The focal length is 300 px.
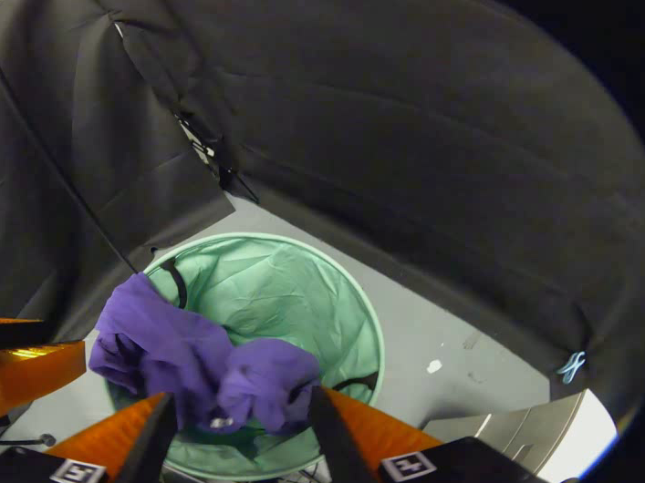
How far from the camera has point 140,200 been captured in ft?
2.929

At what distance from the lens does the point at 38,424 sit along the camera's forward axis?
0.453 m

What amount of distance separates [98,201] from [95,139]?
9.96 inches

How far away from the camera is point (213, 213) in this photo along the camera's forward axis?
3.589ft

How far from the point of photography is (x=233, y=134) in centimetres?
91.7

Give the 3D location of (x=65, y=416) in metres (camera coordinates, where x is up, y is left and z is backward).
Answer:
(-0.669, 0.818, -0.514)

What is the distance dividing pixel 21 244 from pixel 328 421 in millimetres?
1017

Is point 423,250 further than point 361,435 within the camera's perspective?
Yes

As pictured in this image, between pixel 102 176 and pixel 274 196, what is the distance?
635 millimetres

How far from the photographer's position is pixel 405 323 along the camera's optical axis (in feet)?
2.954

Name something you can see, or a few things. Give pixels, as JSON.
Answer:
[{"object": "pale grey panel", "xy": [524, 438]}, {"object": "purple garment", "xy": [196, 360]}]

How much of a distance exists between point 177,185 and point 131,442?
1.080 m

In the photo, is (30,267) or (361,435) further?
(30,267)

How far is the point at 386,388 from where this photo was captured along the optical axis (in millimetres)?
759

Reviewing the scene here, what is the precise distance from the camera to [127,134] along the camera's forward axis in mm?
772

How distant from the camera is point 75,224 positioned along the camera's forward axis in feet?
2.304

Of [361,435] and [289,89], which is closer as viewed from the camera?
[361,435]

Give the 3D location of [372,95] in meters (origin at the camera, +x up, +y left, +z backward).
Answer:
(0.358, -0.134, -0.562)
